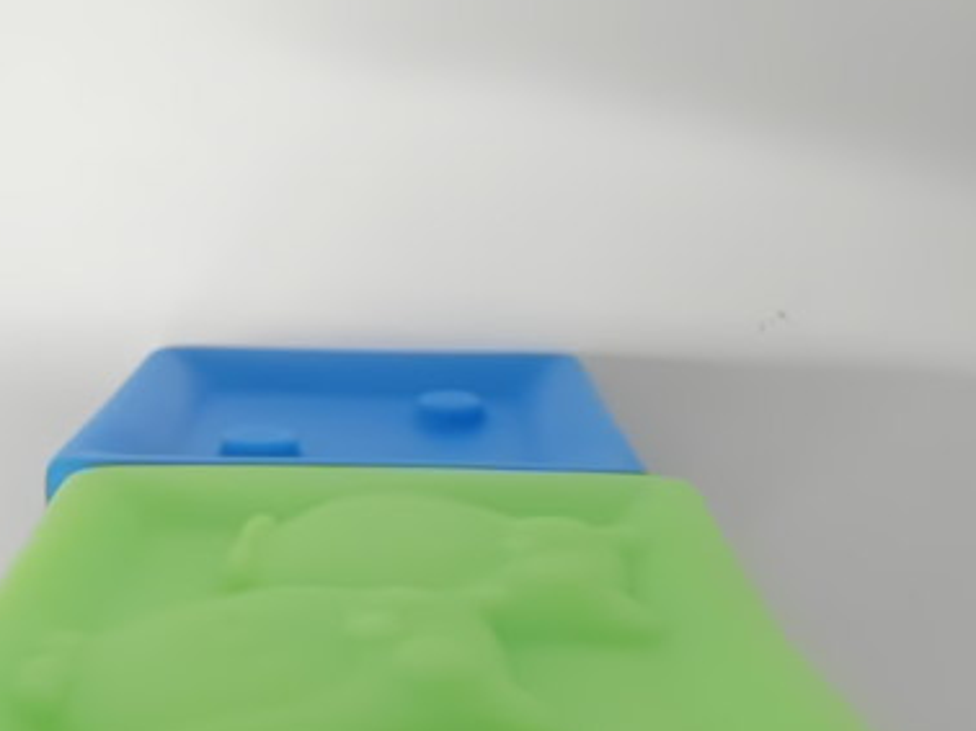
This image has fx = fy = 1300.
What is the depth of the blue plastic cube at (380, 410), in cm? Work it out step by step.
Physical size ≈ 5.6 cm
Edges: (89, 422), (600, 401)
Apparent size = √((600 - 89)² + (422 - 401)²) = 511 px
Depth = focal length · physical size / apparent size = 1300 · 5.6 / 511 = 14.2 cm
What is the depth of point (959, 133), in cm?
15.8
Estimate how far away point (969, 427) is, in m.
0.169
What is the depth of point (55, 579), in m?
0.089
